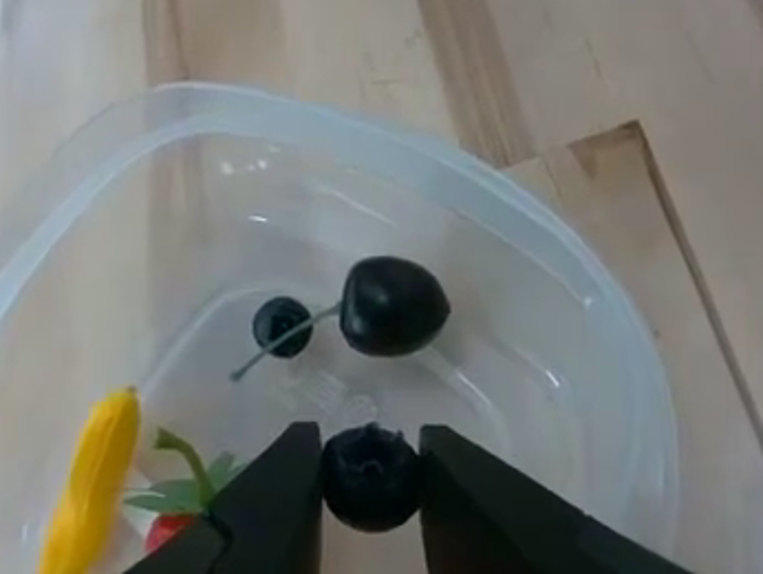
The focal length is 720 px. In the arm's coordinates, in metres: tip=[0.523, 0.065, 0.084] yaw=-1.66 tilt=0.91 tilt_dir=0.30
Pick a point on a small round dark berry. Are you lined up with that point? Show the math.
Small round dark berry: at (371, 466)
Going straight down, the gripper lands at: (371, 454)
Error right in the picture ~ 0.003 m
Error up in the picture ~ -0.005 m
Picture right, in the arm's axes = (cos(yaw), sin(yaw)) = (cos(-1.66), sin(-1.66)) = (-0.089, -0.996)
Picture up, in the arm's axes = (-sin(yaw), cos(yaw)) = (0.996, -0.089)
Move = error right * picture right + error up * picture up = 0.003 * (-0.089, -0.996) + (-0.005) * (0.996, -0.089) = (-0.005, -0.003) m
Target = tip + move = (0.523, 0.065) + (-0.005, -0.003) = (0.518, 0.062) m
Distance to move = sqrt((-0.005)**2 + (-0.003)**2) = 0.006 m
Lined up (within 0.02 m)? 0.006 < 0.02, so yes
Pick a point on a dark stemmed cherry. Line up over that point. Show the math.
Dark stemmed cherry: at (393, 305)
Going straight down, the gripper lands at: (371, 454)
Error right in the picture ~ -0.007 m (measured parallel to the ground, though from here the point appears right of the landing spot)
Error up in the picture ~ 0.047 m
Picture right, in the arm's axes = (cos(yaw), sin(yaw)) = (cos(-1.66), sin(-1.66)) = (-0.089, -0.996)
Picture up, in the arm's axes = (-sin(yaw), cos(yaw)) = (0.996, -0.089)
Move = error right * picture right + error up * picture up = -0.007 * (-0.089, -0.996) + 0.047 * (0.996, -0.089) = (0.047, 0.003) m
Target = tip + move = (0.523, 0.065) + (0.047, 0.003) = (0.570, 0.068) m
Distance to move = sqrt(0.047**2 + 0.003**2) = 0.047 m
Lined up already (within 0.02 m)? 0.047 >= 0.02, so no
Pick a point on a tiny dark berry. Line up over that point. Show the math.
Tiny dark berry: at (283, 327)
Going straight down, the gripper lands at: (371, 454)
Error right in the picture ~ -0.041 m
Error up in the picture ~ 0.052 m
Picture right, in the arm's axes = (cos(yaw), sin(yaw)) = (cos(-1.66), sin(-1.66)) = (-0.089, -0.996)
Picture up, in the arm's axes = (-sin(yaw), cos(yaw)) = (0.996, -0.089)
Move = error right * picture right + error up * picture up = -0.041 * (-0.089, -0.996) + 0.052 * (0.996, -0.089) = (0.055, 0.036) m
Target = tip + move = (0.523, 0.065) + (0.055, 0.036) = (0.578, 0.101) m
Distance to move = sqrt(0.055**2 + 0.036**2) = 0.066 m
Lined up already (within 0.02 m)? 0.066 >= 0.02, so no
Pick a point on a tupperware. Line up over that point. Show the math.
Tupperware: at (254, 213)
Going straight down, the gripper lands at: (371, 454)
Error right in the picture ~ -0.054 m
Error up in the picture ~ 0.098 m
Picture right, in the arm's axes = (cos(yaw), sin(yaw)) = (cos(-1.66), sin(-1.66)) = (-0.089, -0.996)
Picture up, in the arm's axes = (-sin(yaw), cos(yaw)) = (0.996, -0.089)
Move = error right * picture right + error up * picture up = -0.054 * (-0.089, -0.996) + 0.098 * (0.996, -0.089) = (0.102, 0.045) m
Target = tip + move = (0.523, 0.065) + (0.102, 0.045) = (0.625, 0.110) m
Distance to move = sqrt(0.102**2 + 0.045**2) = 0.111 m
Lined up already (within 0.02 m)? 0.111 >= 0.02, so no
